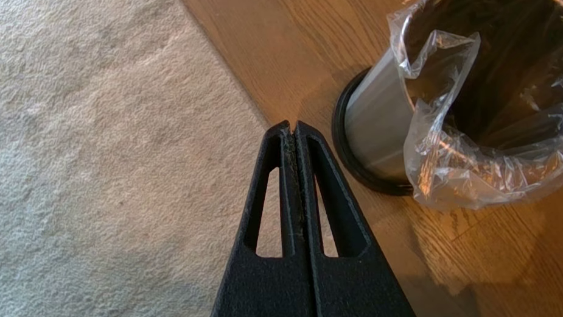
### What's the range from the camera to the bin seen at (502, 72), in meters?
Estimated at 0.503 meters.

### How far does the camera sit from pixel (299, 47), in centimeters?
Approximately 71.8 centimeters.

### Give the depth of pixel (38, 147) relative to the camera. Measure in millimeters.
Pixel (38, 147) sits about 665 millimeters away.

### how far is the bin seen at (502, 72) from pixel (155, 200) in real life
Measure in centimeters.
54.4 centimeters

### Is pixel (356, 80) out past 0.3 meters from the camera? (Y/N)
Y

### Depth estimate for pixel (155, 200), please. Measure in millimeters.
Depth: 662 millimeters.

